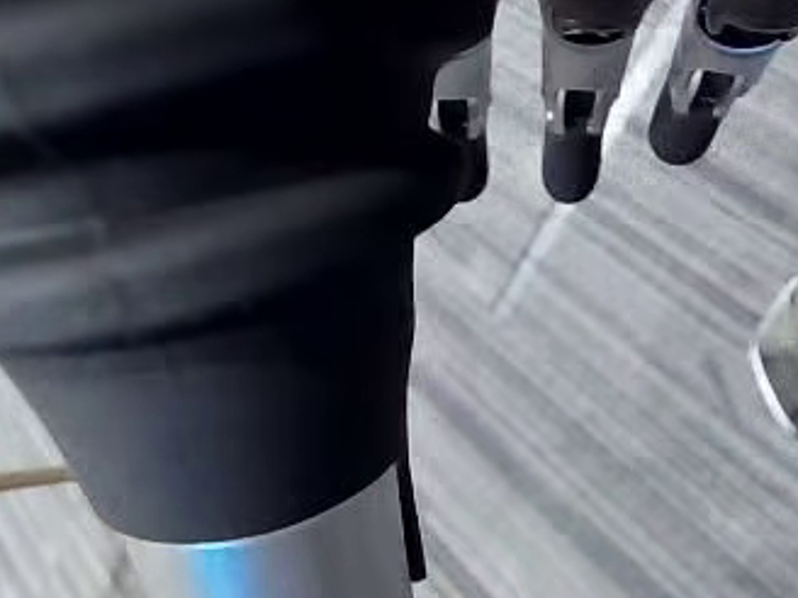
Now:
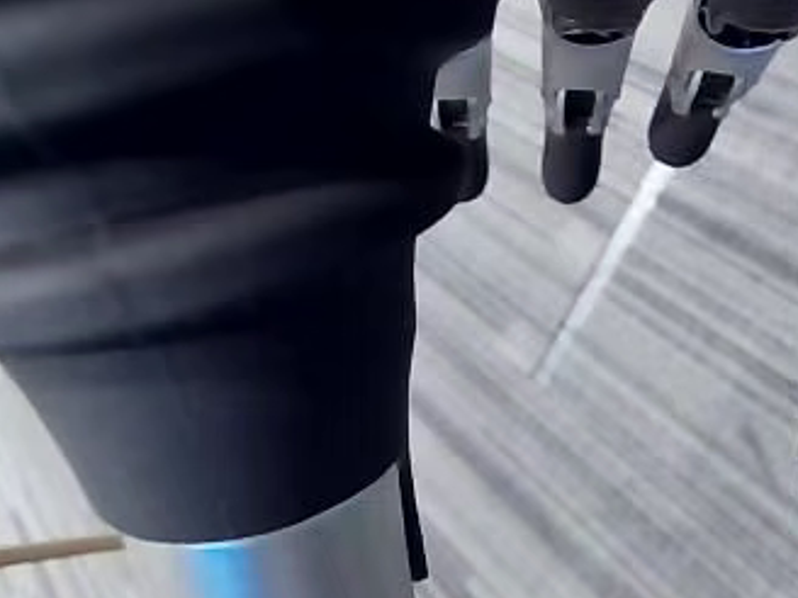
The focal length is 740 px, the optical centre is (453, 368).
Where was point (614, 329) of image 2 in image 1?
[578, 258]
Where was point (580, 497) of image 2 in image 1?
[540, 429]
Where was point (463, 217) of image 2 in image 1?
hidden
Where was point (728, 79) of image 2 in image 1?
on the gripper
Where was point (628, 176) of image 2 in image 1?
hidden
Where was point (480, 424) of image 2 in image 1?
[439, 356]
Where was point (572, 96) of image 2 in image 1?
on the gripper
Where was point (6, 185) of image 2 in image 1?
on the gripper
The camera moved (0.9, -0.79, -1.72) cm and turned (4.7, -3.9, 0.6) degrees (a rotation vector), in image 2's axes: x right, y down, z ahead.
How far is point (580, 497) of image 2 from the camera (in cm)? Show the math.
In image 1: (540, 429)
Lens distortion: small
With the camera's turn undone = (540, 429) rotated by (-4.7, 3.9, -0.6) degrees = (594, 490)
Parallax in x = 594 - 580 = 14 px
Pixels from centre = 594 - 453 = 141 px
Depth = (focal length * move right - pixels from centre * move ahead) / parallax = (740 * 0.9 - 141 * (-1.72)) / 14 = (666 - (-242.52)) / 14 = 908.52 / 14 = 64.9 cm
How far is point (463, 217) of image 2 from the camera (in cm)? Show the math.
In image 1: hidden, so can't triangulate
Estimated depth ~ 75.8 cm
